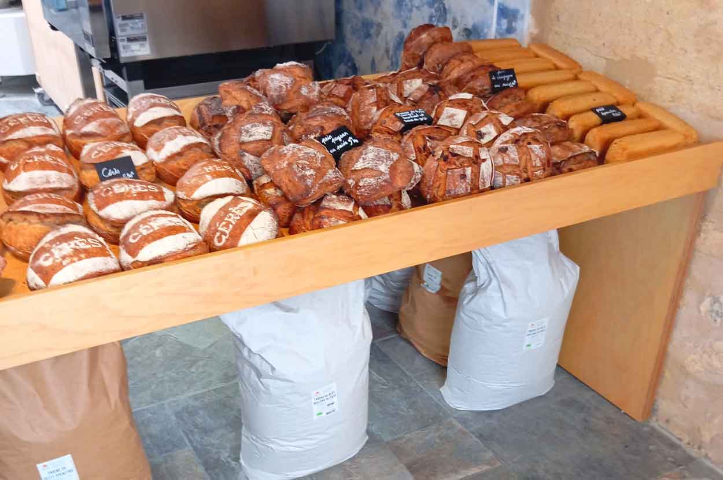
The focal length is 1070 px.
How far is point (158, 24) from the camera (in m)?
4.188
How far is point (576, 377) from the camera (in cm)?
379.8
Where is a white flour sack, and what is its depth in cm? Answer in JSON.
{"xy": [511, 324], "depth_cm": 339.0}
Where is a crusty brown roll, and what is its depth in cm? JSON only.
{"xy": [124, 204], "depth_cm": 258.6}
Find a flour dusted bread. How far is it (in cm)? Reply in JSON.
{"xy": [69, 258], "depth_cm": 239.1}
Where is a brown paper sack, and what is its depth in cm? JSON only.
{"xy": [433, 307], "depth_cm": 379.1}
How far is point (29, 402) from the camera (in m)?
2.752
